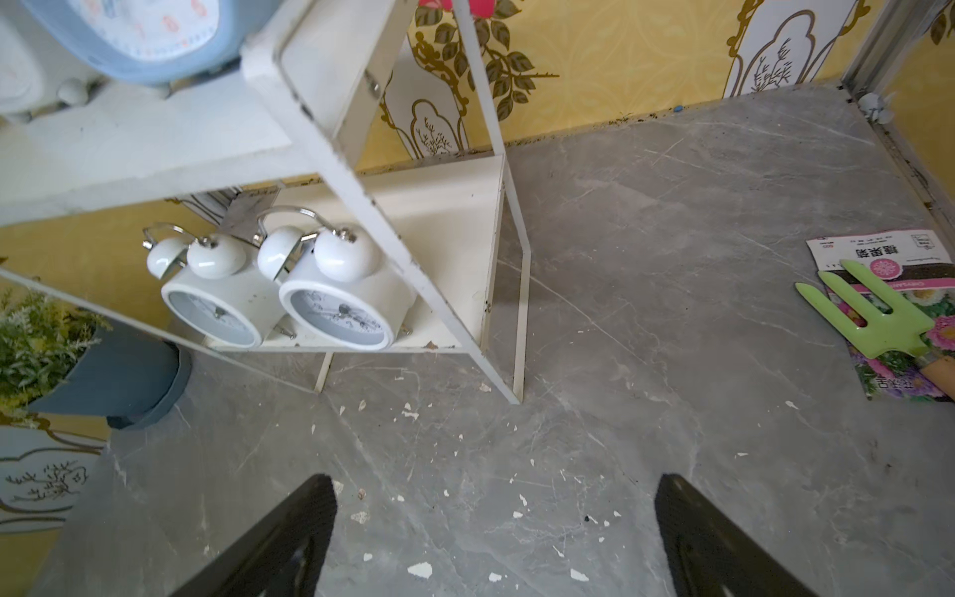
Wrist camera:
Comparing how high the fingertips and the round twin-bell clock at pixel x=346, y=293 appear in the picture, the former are lower.
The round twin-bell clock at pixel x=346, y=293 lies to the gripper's left.
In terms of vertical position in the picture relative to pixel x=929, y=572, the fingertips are further up.
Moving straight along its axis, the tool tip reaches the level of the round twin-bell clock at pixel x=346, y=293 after 0.13 metres.
